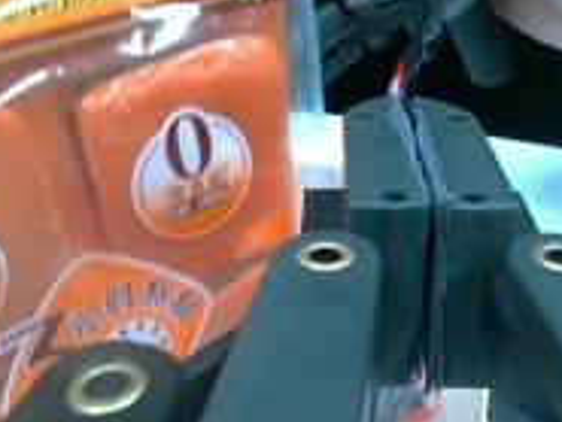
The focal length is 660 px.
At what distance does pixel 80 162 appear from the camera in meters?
0.17

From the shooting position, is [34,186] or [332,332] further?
[34,186]

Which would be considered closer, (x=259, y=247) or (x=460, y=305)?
(x=460, y=305)

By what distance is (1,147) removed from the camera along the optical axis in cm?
15.4

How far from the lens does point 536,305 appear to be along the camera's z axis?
6.8 cm

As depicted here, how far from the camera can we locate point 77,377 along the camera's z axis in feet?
0.21

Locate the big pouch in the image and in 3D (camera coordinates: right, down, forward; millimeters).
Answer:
[7, 125], at (-60, -19, 154)

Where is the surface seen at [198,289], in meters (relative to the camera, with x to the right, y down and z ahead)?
(-0.023, 0.023, 0.199)

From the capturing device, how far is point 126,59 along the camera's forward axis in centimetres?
16.3

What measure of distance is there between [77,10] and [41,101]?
2.2 centimetres

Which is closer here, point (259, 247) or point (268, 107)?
point (268, 107)

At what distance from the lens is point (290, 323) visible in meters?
0.07

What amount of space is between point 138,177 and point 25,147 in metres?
0.03

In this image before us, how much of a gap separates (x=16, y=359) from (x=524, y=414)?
0.13 meters

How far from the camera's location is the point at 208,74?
0.17 m

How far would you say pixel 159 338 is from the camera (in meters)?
0.20

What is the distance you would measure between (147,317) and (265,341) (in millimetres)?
133

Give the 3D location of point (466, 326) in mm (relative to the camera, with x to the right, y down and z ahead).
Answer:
(26, 16, 90)
